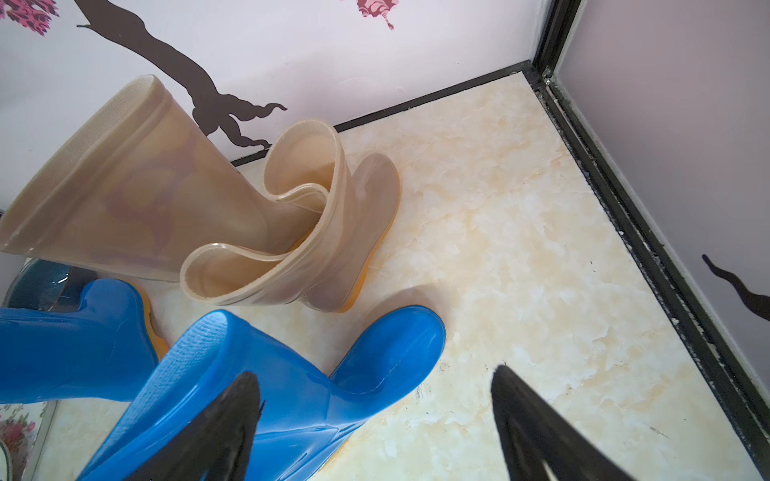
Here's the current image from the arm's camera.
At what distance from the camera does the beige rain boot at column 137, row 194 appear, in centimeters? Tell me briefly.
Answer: That's 24.5 cm.
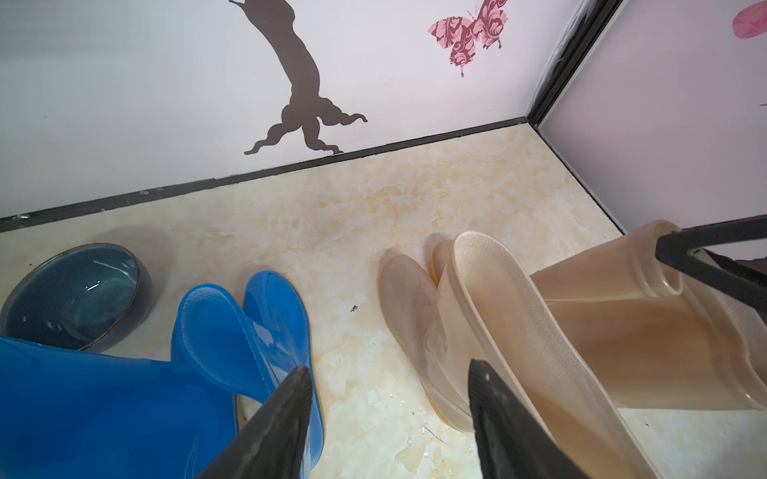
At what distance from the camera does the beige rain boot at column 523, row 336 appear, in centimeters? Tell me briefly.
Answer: That's 19.6 cm.
